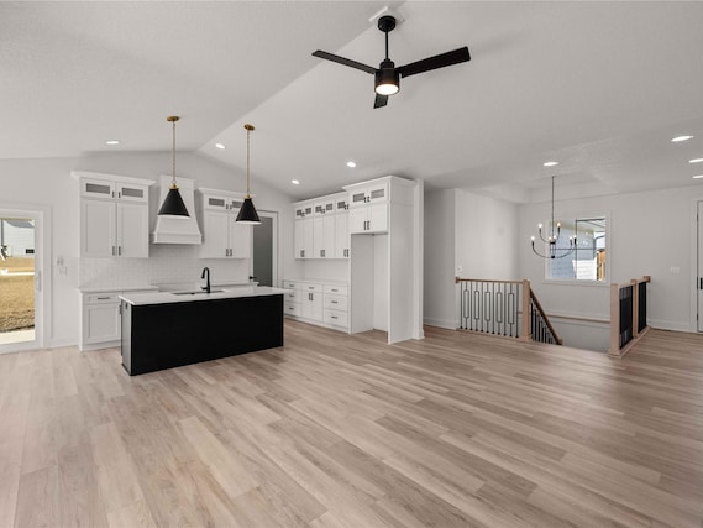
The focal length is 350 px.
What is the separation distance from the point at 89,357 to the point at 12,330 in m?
1.57

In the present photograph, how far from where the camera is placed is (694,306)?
6396 mm

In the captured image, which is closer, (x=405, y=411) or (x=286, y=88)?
(x=405, y=411)

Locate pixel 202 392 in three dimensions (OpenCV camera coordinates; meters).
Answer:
(-1.53, 1.32, 3.60)

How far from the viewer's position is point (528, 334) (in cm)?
575

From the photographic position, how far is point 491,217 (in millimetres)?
8003

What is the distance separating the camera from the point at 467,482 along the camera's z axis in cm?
214

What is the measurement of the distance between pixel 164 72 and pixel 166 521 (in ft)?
11.7

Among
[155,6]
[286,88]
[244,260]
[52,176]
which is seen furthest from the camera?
[244,260]

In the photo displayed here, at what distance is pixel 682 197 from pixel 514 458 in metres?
7.11

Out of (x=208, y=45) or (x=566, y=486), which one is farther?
(x=208, y=45)

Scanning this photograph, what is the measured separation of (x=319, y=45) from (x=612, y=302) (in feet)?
16.5

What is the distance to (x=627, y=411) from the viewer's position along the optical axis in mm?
3122

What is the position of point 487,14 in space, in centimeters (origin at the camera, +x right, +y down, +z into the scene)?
(104, -192, 268)

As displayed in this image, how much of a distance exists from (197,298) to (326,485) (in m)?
3.17

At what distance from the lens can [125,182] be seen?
18.8ft

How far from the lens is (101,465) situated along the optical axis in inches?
91.9

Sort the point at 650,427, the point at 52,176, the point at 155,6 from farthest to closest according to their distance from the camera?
1. the point at 52,176
2. the point at 650,427
3. the point at 155,6

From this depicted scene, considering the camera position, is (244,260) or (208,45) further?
(244,260)

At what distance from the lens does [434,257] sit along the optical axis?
7.31 metres

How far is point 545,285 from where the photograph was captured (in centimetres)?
835

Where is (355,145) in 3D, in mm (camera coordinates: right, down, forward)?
(56, -1761, 5203)

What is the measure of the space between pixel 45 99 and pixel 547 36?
467 cm
